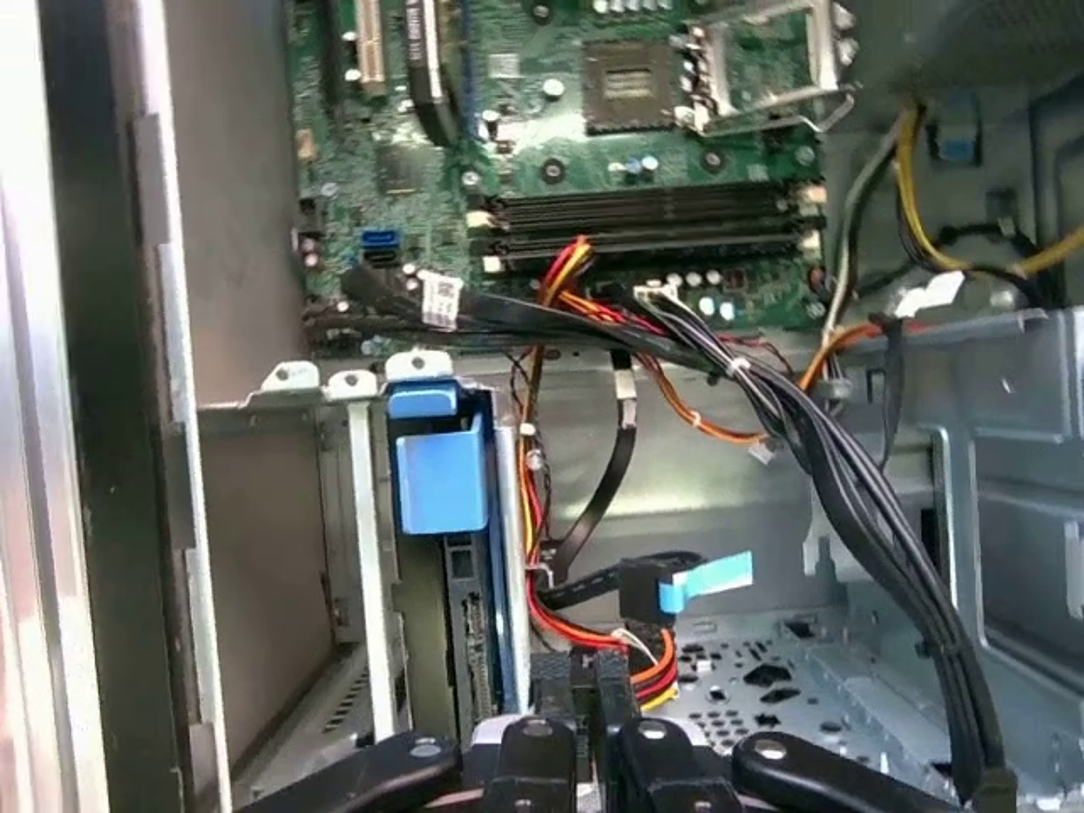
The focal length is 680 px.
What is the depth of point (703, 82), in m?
0.304
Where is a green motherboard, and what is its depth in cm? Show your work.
Position in the image: (573, 110)
Edge pixels: (298, 165), (818, 165)
Span in the image = 818 - 298 = 520 px
True span ≈ 24.2 cm
Depth = focal length * true span / span in the image = 680 * 24.2 / 520 = 31.6 cm
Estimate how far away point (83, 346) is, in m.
0.159
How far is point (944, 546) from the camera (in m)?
0.233
